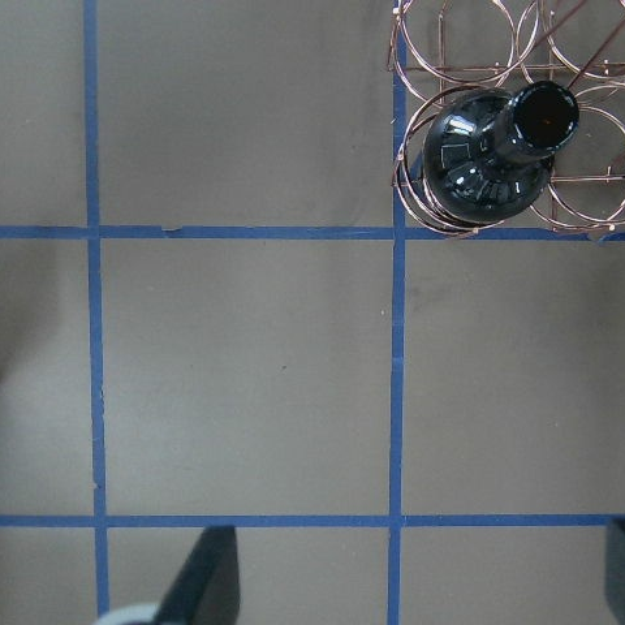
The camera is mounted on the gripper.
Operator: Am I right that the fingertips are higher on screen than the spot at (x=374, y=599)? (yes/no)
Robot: Yes.
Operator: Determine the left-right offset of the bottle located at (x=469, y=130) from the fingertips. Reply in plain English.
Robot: 3.7 cm to the right, approximately.
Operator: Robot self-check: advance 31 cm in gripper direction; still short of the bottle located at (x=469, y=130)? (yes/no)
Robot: no
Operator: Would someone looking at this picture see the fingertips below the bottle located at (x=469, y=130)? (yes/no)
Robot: Yes.
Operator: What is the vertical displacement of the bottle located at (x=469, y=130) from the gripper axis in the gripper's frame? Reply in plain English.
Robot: That's 13.7 cm up, gripper frame.
